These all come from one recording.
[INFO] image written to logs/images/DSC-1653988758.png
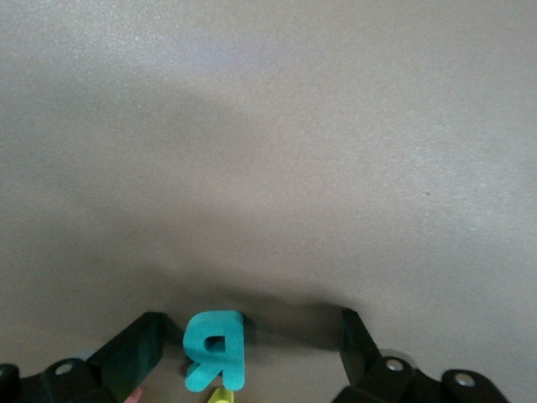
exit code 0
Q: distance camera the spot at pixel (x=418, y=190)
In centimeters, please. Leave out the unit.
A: 13
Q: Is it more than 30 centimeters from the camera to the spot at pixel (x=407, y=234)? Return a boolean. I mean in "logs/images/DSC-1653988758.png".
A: False
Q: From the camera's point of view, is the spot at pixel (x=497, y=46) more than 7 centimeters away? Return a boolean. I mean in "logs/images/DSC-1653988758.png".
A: True
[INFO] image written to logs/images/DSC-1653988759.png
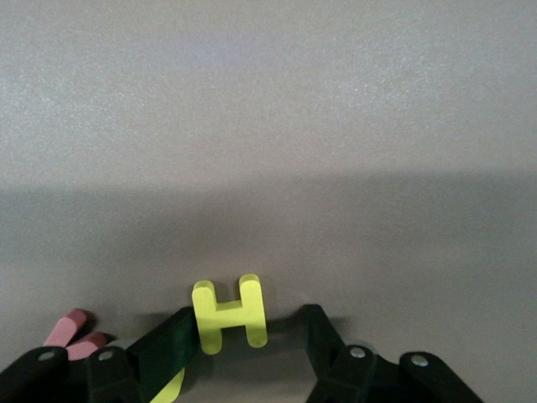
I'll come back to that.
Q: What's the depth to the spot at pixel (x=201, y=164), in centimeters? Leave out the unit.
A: 13
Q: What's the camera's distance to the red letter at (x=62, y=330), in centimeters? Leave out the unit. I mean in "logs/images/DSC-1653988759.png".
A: 13
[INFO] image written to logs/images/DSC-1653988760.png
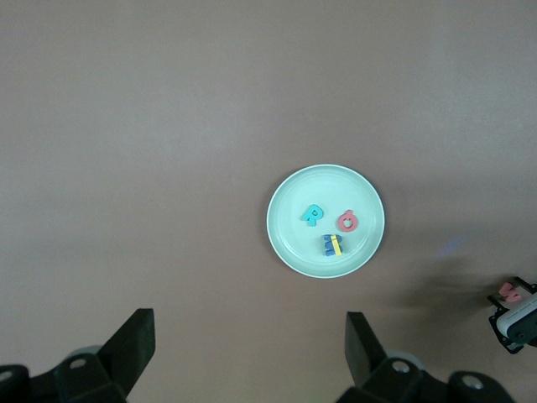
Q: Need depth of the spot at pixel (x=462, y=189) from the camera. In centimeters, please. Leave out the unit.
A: 55
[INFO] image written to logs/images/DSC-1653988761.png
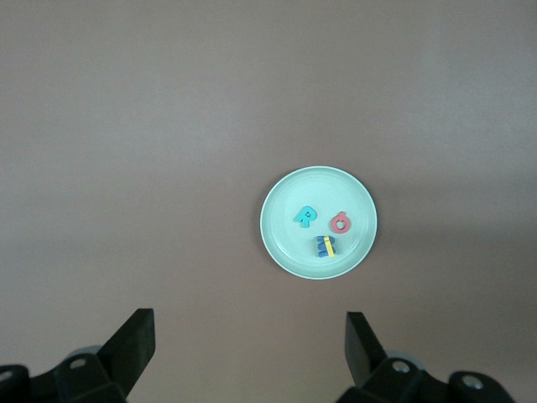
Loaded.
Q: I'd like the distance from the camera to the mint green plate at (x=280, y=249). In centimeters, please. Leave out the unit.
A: 59
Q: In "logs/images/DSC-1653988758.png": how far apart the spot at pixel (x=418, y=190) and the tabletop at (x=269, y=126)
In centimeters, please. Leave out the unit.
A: 7
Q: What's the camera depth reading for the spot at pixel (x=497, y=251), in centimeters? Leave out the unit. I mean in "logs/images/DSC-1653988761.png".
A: 57
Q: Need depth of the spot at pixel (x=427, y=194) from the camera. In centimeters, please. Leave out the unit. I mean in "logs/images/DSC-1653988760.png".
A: 56
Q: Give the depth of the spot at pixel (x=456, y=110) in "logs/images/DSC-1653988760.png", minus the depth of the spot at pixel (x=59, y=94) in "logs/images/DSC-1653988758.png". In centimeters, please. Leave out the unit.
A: 41
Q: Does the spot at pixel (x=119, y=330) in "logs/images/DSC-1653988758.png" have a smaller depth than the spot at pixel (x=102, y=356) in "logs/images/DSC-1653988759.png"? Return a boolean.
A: False
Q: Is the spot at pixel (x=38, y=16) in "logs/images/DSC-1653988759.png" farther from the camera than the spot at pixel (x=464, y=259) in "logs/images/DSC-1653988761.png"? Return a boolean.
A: False
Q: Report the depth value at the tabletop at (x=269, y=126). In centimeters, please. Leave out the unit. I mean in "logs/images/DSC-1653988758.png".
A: 13
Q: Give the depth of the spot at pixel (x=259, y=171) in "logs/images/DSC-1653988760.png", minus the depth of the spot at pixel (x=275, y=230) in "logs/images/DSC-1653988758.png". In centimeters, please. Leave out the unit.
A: 44
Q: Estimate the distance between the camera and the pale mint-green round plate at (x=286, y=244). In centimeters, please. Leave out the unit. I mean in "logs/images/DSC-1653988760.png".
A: 59
